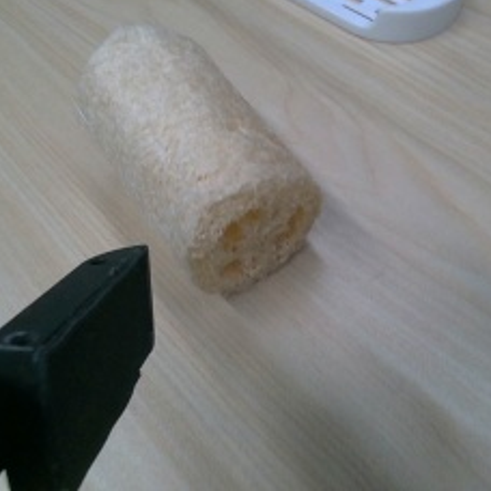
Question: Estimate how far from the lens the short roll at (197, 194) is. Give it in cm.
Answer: 12.0cm.

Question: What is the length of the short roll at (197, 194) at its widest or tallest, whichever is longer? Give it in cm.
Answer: 9.1cm.

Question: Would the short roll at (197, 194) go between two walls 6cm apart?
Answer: Yes.

